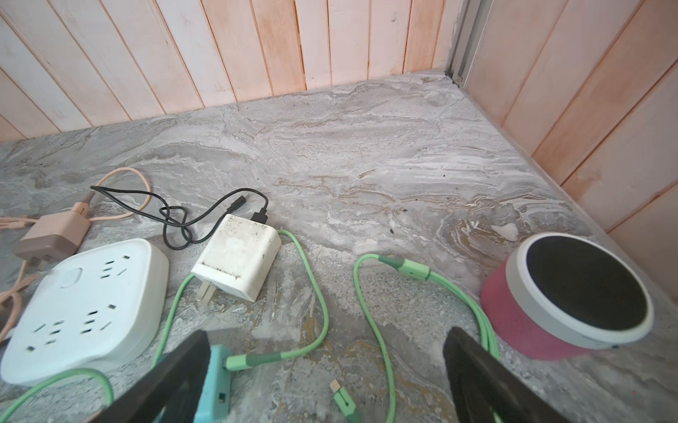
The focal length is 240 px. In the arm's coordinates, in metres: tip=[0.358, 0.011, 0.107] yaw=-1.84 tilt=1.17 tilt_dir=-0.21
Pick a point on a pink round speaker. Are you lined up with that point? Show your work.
Pink round speaker: pixel (565, 296)
Spot straight below the gripper: (338, 376)
Error right in the picture ≈ 0.132 m
Error up in the picture ≈ 0.025 m
Picture right, in the arm's axes = (cos(yaw), sin(yaw)) = (cos(-1.84), sin(-1.84)) = (-0.266, -0.964)
Picture up, in the arm's axes = (-sin(yaw), cos(yaw)) = (0.964, -0.266)
Move = error right × picture right + error up × picture up = 0.132 × (-0.266, -0.964) + 0.025 × (0.964, -0.266) = (-0.011, -0.134) m
Target = tip + move = (0.358, 0.011) + (-0.011, -0.134) = (0.347, -0.123) m
Length of the move = √((-0.011)² + (-0.134)²) = 0.134 m
Lined up (within 0.02 m)? 0.134 ≥ 0.02, so no
